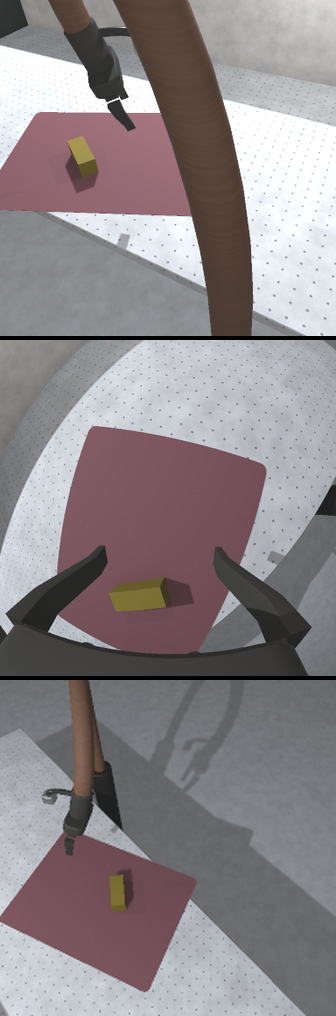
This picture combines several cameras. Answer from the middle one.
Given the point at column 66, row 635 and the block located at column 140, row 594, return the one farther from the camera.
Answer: point at column 66, row 635
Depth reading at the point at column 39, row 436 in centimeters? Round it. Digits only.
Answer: 37
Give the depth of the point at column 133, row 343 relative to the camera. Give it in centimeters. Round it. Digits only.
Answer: 33
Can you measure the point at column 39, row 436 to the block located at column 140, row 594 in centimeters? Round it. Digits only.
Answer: 47
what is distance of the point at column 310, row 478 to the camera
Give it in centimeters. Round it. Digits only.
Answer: 26
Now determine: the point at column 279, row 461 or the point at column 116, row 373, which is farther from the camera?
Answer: point at column 116, row 373
